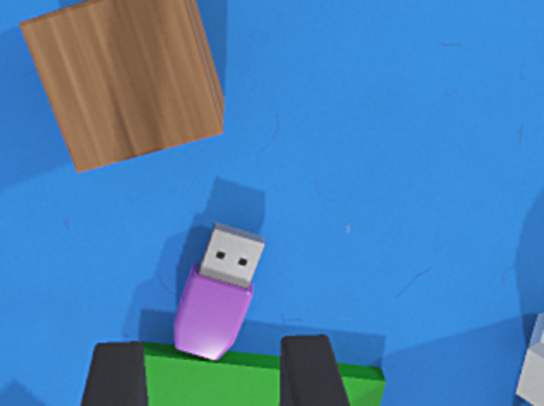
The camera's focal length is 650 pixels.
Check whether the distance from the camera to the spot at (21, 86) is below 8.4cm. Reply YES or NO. NO
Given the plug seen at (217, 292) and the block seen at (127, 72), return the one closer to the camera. block
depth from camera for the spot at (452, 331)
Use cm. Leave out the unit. 16.4
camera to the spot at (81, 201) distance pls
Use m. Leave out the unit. 0.146
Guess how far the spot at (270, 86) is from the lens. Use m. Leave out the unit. 0.139
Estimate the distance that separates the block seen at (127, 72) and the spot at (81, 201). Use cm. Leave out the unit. 4.7
